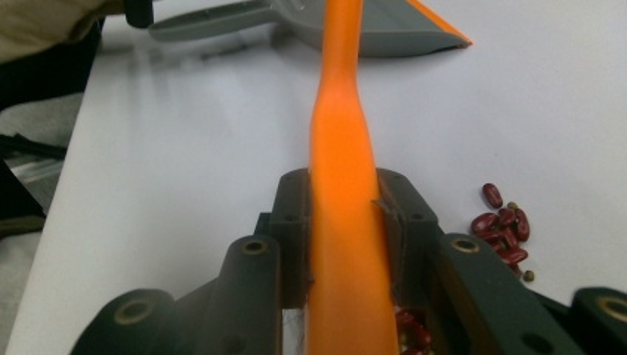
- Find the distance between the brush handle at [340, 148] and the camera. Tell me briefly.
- Seen from the camera, the brush handle at [340, 148] lies at a depth of 89 mm.
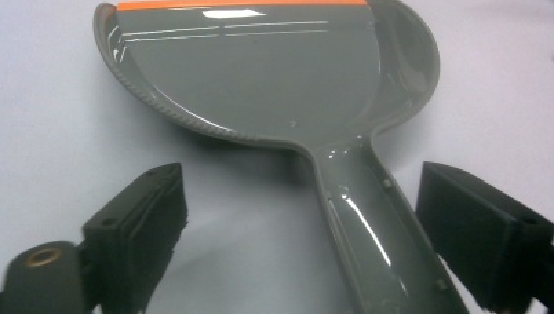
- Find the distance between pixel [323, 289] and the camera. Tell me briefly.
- Seen from the camera, pixel [323, 289] lies at a depth of 115 mm.
